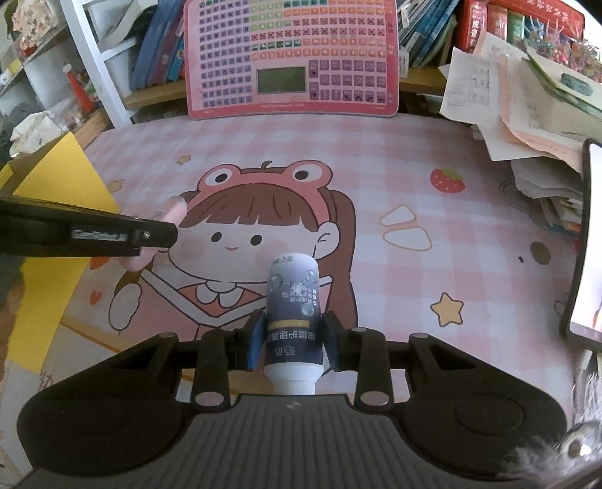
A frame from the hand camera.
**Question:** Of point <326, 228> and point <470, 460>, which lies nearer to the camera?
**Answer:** point <470, 460>

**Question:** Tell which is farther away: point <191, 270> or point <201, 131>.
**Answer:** point <201, 131>

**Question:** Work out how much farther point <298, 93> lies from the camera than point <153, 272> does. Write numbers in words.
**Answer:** one hundred twelve millimetres

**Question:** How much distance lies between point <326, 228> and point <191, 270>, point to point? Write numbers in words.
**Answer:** one hundred fifteen millimetres

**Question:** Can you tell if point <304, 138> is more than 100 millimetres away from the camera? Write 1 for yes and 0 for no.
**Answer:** 1

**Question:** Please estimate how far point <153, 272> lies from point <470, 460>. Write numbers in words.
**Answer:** two hundred forty-seven millimetres

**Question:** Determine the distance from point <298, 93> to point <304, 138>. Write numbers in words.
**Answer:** eighty-four millimetres

